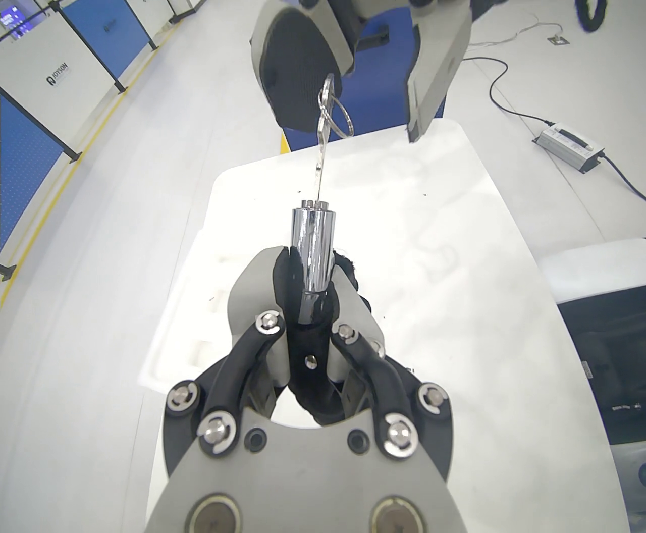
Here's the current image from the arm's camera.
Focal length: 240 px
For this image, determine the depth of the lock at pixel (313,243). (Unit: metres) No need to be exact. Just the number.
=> 0.11
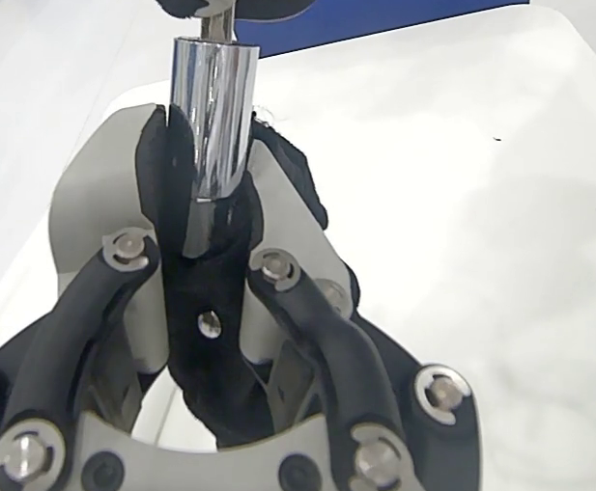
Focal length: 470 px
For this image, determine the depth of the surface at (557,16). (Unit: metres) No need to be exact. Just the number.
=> 0.54
